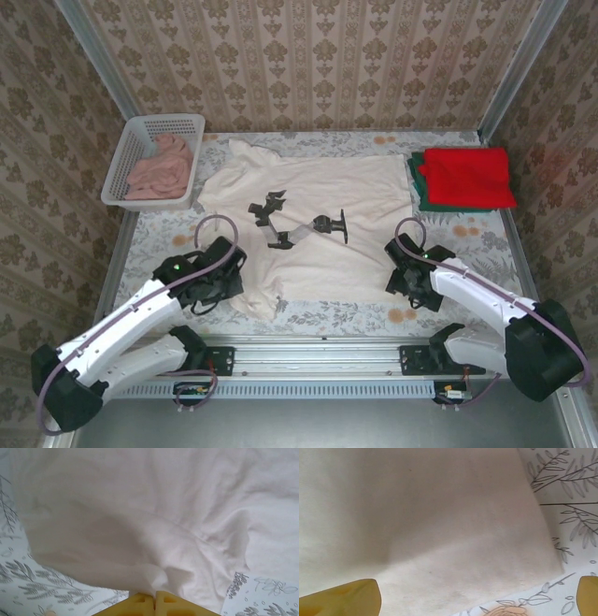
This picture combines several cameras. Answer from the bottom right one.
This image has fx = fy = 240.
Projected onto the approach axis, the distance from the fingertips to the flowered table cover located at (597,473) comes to 3.1 centimetres.
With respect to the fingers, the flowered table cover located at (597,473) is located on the right.
